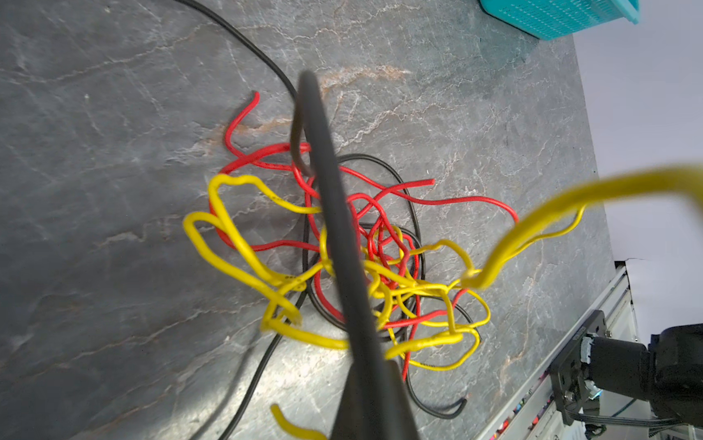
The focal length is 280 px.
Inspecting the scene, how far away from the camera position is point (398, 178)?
0.215m

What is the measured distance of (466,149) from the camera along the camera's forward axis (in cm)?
27.1

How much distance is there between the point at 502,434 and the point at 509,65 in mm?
393

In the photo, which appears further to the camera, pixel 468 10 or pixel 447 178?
pixel 468 10

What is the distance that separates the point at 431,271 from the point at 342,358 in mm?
98

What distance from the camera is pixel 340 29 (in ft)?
0.660

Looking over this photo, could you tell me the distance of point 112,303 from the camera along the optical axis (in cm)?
12.1

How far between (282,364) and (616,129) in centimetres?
68.9

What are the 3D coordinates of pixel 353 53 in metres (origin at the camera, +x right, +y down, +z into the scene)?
(0.002, -0.114, 0.205)

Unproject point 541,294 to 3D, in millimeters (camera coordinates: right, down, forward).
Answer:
(233, 85, 326)

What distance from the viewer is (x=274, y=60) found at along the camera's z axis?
171mm

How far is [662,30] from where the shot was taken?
17.67 inches

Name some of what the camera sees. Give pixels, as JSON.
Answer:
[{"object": "smooth black strand", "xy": [331, 201]}]

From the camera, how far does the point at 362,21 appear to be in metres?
0.214

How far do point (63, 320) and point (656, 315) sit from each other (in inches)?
33.72

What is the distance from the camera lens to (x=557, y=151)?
407mm

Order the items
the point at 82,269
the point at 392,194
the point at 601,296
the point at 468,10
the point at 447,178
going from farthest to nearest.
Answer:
1. the point at 601,296
2. the point at 468,10
3. the point at 447,178
4. the point at 392,194
5. the point at 82,269

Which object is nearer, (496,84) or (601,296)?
(496,84)
